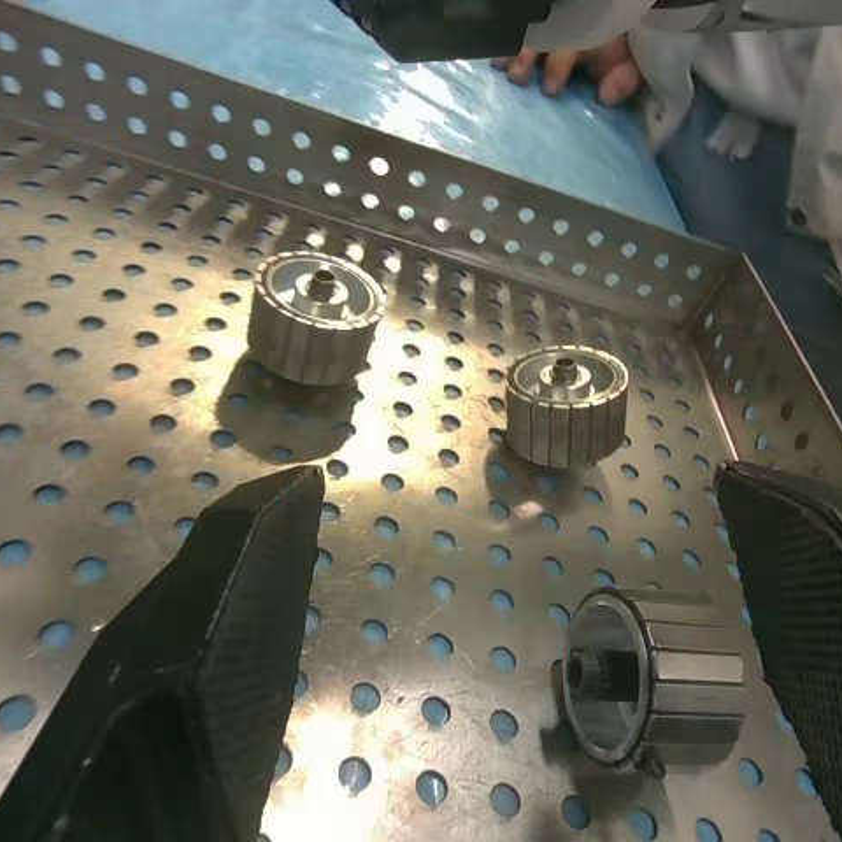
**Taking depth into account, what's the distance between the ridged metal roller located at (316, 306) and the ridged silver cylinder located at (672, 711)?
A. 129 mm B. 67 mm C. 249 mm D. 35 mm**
A

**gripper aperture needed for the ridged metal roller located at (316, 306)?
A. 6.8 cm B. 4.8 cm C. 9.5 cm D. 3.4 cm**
D

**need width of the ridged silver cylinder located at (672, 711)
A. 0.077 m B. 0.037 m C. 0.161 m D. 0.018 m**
B

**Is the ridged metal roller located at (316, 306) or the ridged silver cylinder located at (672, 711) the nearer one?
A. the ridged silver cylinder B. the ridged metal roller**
A

